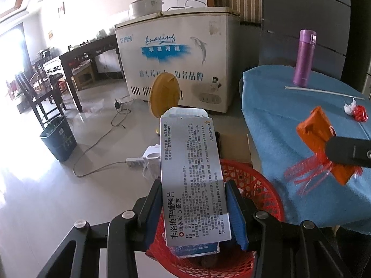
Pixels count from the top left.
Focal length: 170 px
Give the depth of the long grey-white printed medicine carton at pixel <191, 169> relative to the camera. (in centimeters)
11.4
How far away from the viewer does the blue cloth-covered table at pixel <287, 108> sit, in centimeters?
37.8
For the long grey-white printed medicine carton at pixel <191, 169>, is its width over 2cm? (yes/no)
Yes
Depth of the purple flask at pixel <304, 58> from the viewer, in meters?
0.426
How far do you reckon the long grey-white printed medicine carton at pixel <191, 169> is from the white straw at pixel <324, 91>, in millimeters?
678
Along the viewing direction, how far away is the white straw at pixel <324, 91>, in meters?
0.478
